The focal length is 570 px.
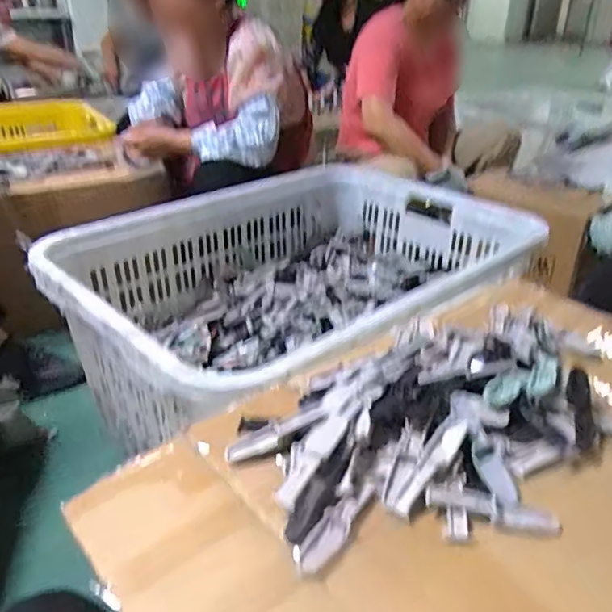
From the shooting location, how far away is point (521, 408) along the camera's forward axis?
54.9cm

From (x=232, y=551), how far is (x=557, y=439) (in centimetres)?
31.1

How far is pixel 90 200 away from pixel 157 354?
2.553ft

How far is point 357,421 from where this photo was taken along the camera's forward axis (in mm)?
515

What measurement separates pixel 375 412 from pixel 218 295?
28.68 inches

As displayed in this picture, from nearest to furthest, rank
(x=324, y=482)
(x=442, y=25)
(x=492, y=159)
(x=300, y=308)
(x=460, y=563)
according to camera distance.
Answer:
1. (x=460, y=563)
2. (x=324, y=482)
3. (x=300, y=308)
4. (x=442, y=25)
5. (x=492, y=159)

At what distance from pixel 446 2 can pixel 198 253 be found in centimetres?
96.6

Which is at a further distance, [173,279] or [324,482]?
[173,279]

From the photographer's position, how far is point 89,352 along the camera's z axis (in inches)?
36.59

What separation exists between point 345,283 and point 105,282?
49.9 centimetres

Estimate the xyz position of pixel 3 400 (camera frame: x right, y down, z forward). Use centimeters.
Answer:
(-52.8, 16.6, 99.0)

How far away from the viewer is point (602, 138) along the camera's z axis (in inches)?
64.01

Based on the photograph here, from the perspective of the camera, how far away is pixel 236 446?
0.514 m

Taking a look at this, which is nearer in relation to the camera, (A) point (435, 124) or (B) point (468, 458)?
(B) point (468, 458)

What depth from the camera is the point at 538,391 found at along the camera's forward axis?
1.865 ft

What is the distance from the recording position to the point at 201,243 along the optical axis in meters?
1.184

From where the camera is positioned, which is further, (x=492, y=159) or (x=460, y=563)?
(x=492, y=159)

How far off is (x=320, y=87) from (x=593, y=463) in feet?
7.657

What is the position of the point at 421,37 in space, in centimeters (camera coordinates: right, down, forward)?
(31.1, -72.6, 153.1)

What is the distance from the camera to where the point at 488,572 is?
411 mm

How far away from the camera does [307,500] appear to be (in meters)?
0.450

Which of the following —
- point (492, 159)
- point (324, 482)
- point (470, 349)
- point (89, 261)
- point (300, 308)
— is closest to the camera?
point (324, 482)

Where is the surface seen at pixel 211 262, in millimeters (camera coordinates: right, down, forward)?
(-203, -93, 1222)
